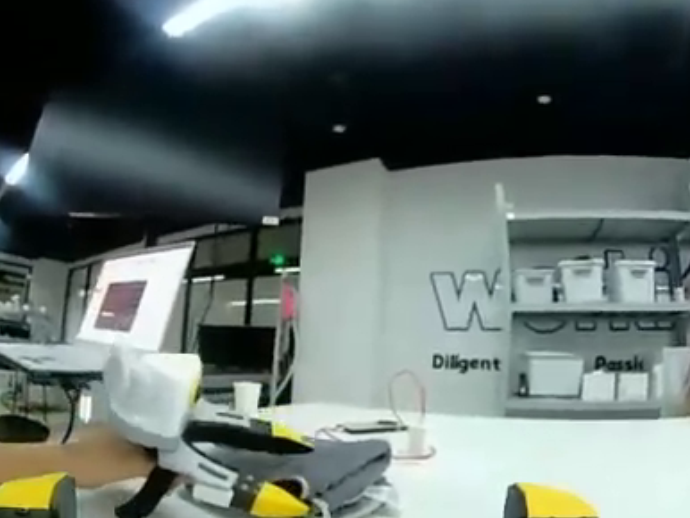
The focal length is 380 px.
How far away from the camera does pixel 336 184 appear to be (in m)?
3.257

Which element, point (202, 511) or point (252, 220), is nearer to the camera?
point (202, 511)

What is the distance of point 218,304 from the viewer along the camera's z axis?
433.3cm

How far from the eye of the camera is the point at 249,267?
14.061 feet

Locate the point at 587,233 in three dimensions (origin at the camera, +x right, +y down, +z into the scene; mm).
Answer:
(1709, -243, 2264)

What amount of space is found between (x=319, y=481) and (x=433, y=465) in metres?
0.322

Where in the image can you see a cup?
(247, 397)

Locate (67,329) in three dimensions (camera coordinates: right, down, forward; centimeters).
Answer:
(-455.4, 104.4, 493.9)

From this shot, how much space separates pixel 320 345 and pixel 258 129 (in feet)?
7.639

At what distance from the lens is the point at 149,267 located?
0.709 m

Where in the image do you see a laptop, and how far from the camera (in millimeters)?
(124, 315), 671 millimeters

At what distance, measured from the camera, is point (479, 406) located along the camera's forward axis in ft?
8.220

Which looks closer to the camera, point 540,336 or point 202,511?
point 202,511

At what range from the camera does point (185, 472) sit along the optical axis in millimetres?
244

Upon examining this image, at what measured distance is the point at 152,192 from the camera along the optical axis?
2.194 feet

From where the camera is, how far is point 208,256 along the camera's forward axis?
4.612 m

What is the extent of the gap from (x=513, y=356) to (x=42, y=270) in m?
6.717

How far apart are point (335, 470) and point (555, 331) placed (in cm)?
261.2

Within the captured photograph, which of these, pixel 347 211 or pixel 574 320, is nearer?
pixel 574 320
